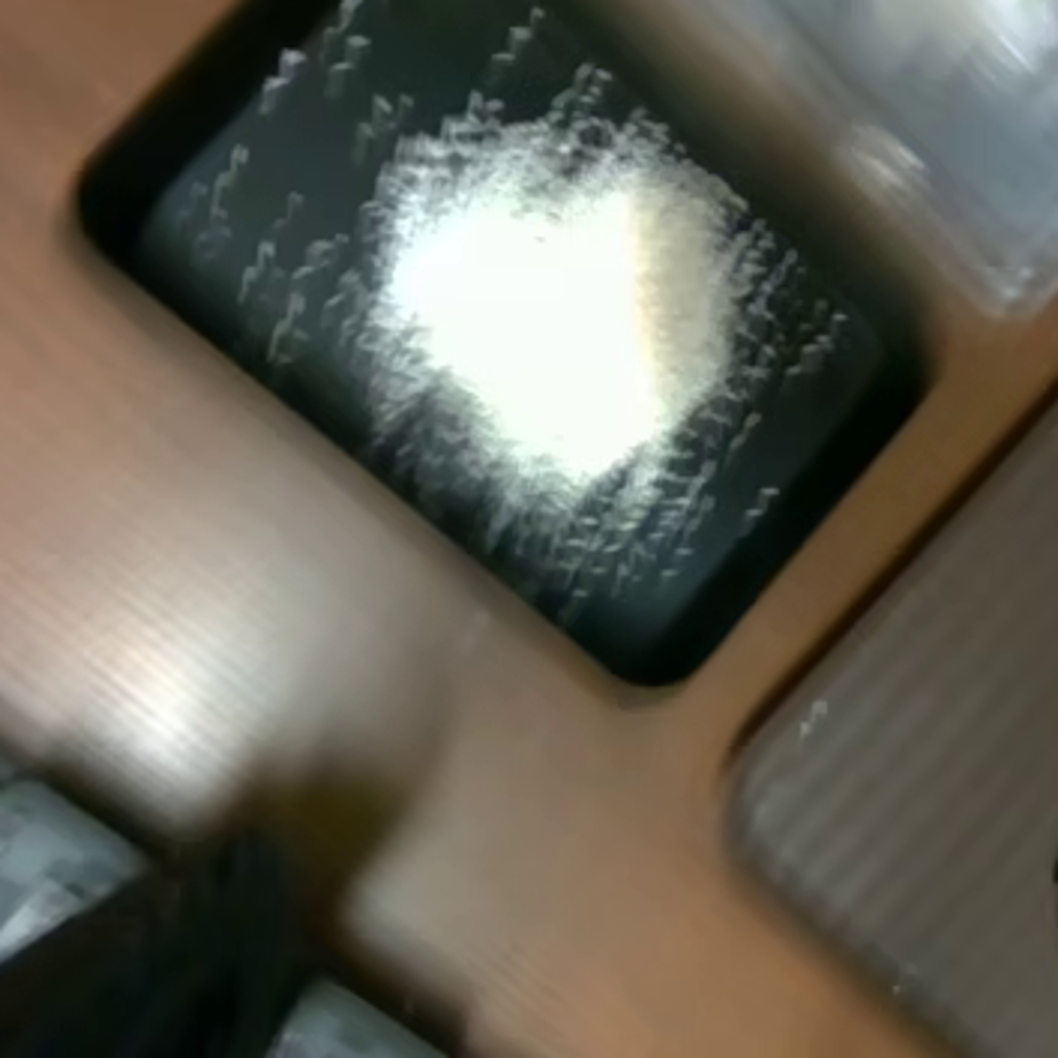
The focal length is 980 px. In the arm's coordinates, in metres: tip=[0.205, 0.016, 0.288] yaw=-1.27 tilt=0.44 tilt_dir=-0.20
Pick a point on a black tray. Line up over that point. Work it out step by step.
Black tray: at (229, 178)
Going straight down, the gripper lands at: (497, 549)
Gap right in the picture ≈ -0.097 m
Gap up in the picture ≈ 0.138 m
Picture right, in the arm's axes = (cos(yaw), sin(yaw)) = (cos(-1.27), sin(-1.27)) = (0.296, -0.955)
Picture up, in the arm's axes = (-sin(yaw), cos(yaw)) = (0.955, 0.296)
Move = gap right × picture right + gap up × picture up = -0.097 × (0.296, -0.955) + 0.138 × (0.955, 0.296) = (0.103, 0.133) m
New position = tip + move = (0.205, 0.016) + (0.103, 0.133) = (0.308, 0.149) m
Length of the move = √(0.103² + 0.133²) = 0.168 m
Lined up to begin with (within 0.02 m)? 0.168 ≥ 0.02, so no
